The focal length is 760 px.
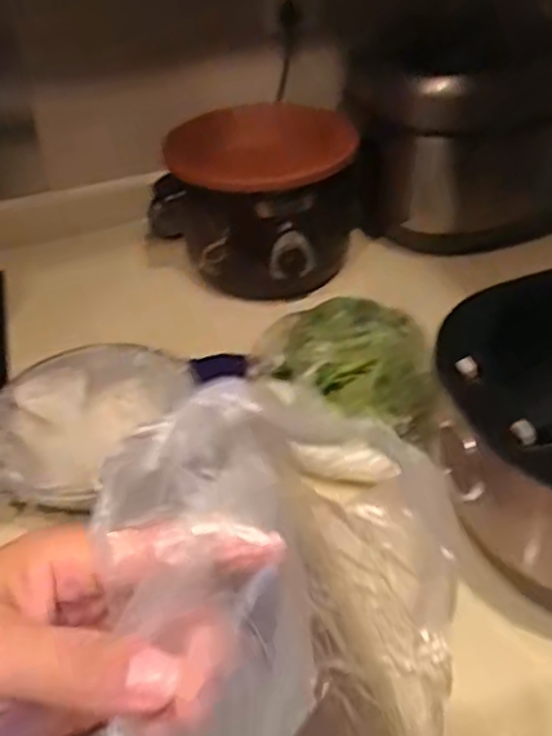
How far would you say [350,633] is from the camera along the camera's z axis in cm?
30.7

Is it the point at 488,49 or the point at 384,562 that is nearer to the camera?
the point at 384,562

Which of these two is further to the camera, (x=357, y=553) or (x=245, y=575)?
(x=357, y=553)

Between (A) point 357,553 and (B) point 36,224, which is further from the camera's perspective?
(B) point 36,224

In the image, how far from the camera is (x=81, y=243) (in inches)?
43.78

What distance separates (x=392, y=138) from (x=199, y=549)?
803mm

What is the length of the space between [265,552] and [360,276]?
84.8cm

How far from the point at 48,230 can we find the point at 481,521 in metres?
0.777

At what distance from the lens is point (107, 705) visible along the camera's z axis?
21.2 cm

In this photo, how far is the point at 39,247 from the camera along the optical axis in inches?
43.07

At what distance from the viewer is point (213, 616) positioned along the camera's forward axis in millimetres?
220

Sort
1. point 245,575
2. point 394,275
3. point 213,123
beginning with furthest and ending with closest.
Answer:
point 394,275 → point 213,123 → point 245,575

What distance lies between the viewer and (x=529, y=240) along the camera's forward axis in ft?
3.411

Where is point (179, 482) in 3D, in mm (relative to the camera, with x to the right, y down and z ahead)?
(-29, 33, 231)

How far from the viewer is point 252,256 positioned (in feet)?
2.927

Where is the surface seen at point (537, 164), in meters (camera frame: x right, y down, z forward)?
(0.339, -0.263, 0.968)

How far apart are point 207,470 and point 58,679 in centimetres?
6.7

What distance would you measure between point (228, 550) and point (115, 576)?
0.120 ft

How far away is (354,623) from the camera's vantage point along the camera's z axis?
305mm

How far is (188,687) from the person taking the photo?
0.221 m

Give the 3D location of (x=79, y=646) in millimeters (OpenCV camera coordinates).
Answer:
(-53, 75, 216)

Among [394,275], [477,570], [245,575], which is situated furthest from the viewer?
[394,275]

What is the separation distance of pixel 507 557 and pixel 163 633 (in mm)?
437
